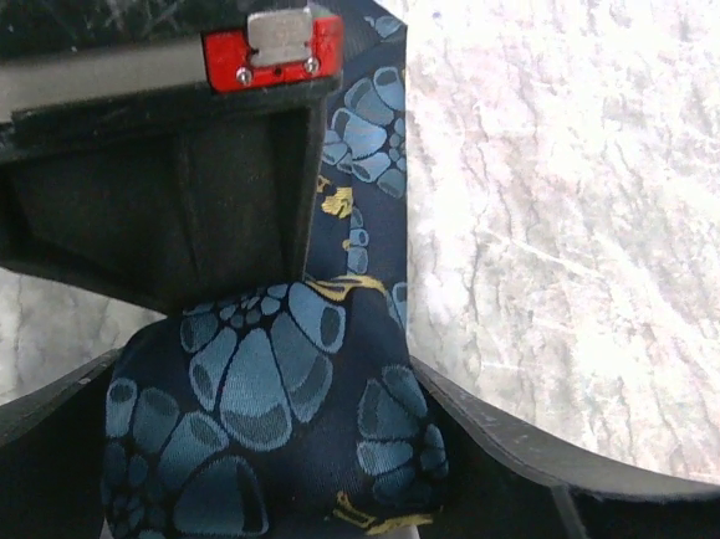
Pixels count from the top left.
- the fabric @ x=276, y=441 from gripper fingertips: 0.051 metres
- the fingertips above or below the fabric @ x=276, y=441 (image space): above
